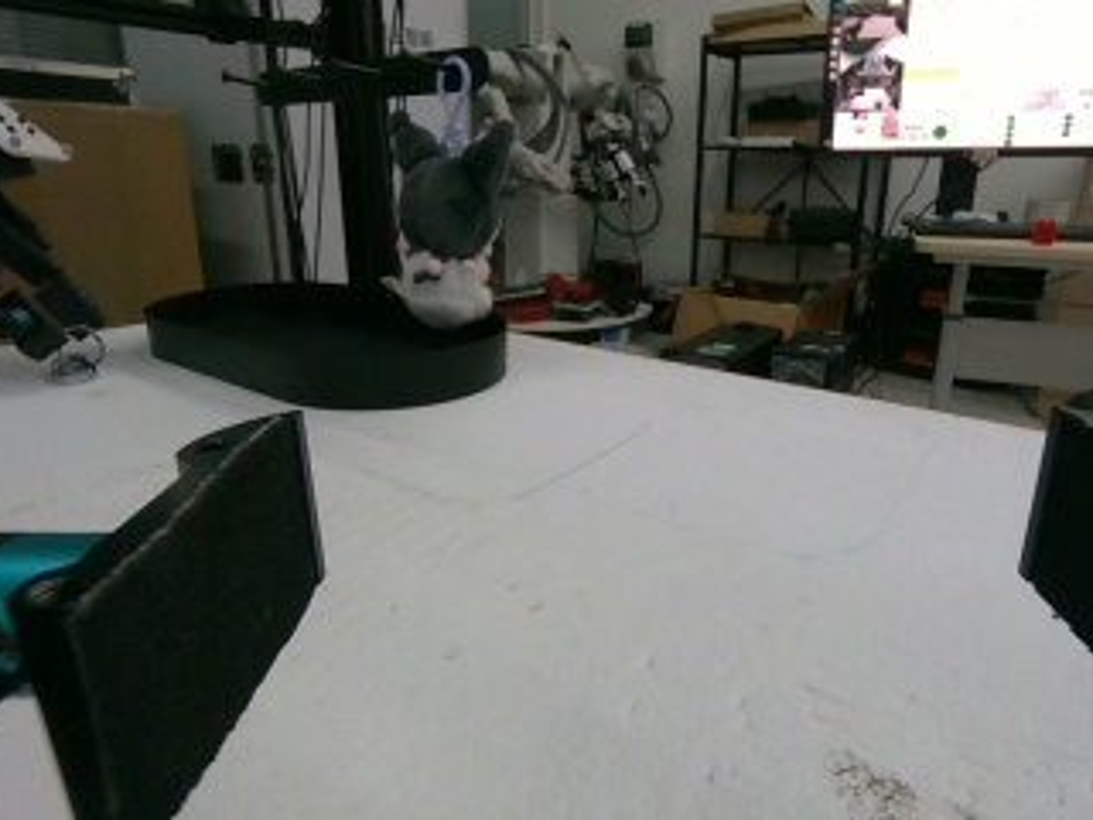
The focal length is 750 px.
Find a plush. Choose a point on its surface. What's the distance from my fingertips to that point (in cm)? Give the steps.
Where the fingertips would meet: pixel (649, 452), depth ≈ 11.2 cm
Plush: pixel (452, 182), depth ≈ 45.8 cm
Forward = object depth − fingertip depth = 45.8 − 11.2 = 34.6 cm
Right of the fingertips ≈ -9.4 cm
Down from the fingertips ≈ -14.6 cm
Total distance = √(forward² + right² + down²) = √(34.6² + (-9.4)² + (-14.6)²) = 38.7 cm
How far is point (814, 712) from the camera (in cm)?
19.0
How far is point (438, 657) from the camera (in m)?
0.21
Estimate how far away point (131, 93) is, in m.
2.28
